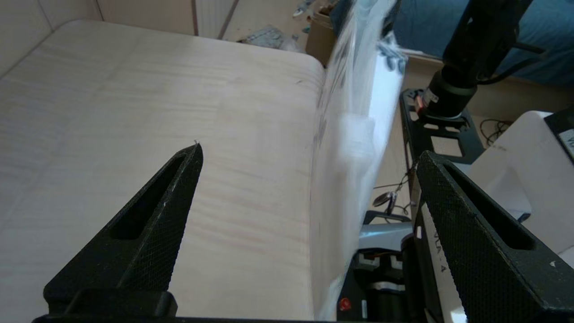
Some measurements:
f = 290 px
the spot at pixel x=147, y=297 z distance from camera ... 6.2 centimeters
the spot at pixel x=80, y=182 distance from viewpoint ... 25.3 centimeters
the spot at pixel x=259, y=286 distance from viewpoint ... 21.4 centimeters
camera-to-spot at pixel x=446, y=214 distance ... 10.0 centimeters
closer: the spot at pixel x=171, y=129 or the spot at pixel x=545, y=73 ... The spot at pixel x=171, y=129
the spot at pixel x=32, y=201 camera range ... 23.7 centimeters
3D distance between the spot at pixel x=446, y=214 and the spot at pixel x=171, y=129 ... 27.4 centimeters
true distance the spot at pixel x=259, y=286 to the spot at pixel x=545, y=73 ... 165.5 centimeters
